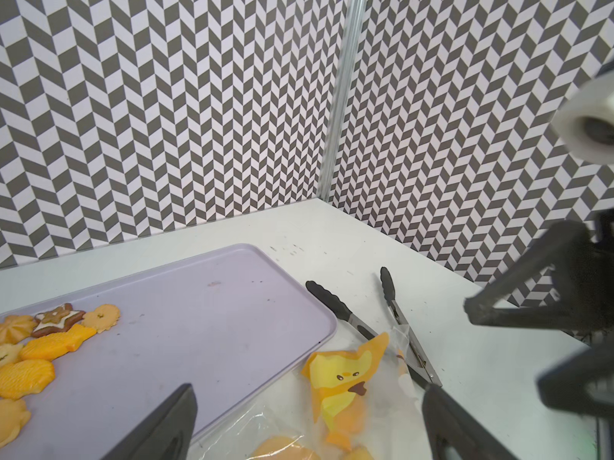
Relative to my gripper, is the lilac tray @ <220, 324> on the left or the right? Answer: left
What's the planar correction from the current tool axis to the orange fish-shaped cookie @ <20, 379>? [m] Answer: 0.278 m to the left, then 0.143 m down
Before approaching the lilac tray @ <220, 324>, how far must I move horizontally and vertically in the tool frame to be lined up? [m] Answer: 0.106 m to the left, then 0.175 m down
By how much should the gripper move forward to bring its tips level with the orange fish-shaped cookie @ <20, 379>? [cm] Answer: 11.3 cm
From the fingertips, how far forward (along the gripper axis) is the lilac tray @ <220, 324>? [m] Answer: 0.217 m
